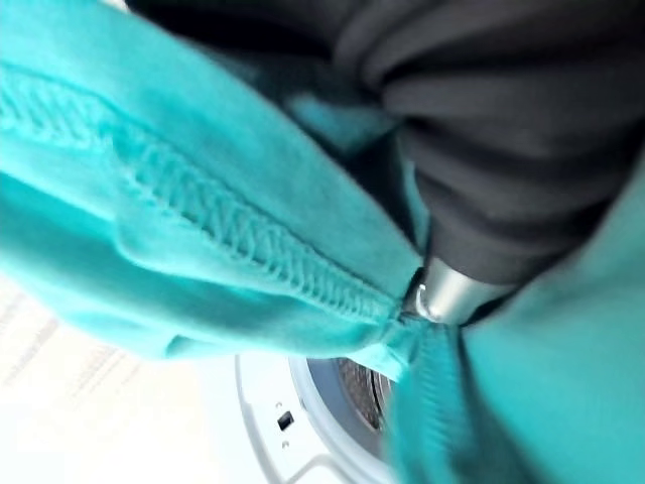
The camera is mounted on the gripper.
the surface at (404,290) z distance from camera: 0.100 m.
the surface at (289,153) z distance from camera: 0.070 m.
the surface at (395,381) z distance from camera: 0.117 m.
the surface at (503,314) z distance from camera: 0.093 m.
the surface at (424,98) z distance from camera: 0.063 m.
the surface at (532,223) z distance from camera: 0.069 m.
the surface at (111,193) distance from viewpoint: 0.066 m.
